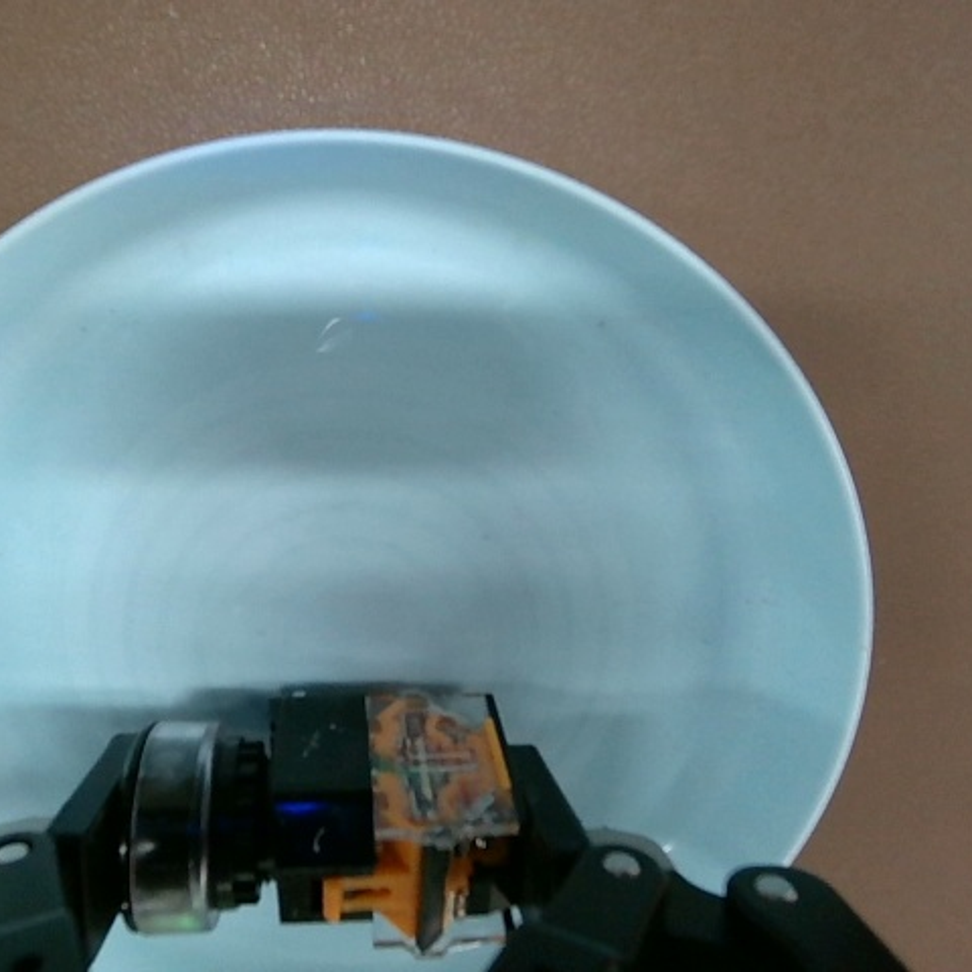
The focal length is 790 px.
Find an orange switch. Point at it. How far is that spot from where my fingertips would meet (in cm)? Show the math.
Where the fingertips would meet: pixel (333, 774), depth ≈ 16.4 cm
Orange switch: pixel (412, 790), depth ≈ 13.2 cm
Forward = object depth - fingertip depth = 13.2 - 16.4 = -3.2 cm
Right of the fingertips ≈ 1.5 cm
Down from the fingertips ≈ -0.9 cm
Total distance = sqrt(forward^2 + right^2 + down^2) = sqrt((-3.2)^2 + 1.5^2 + (-0.9)^2) = 3.6 cm
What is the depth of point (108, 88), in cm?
13.0
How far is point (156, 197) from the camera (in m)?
0.114
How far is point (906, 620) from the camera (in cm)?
15.9
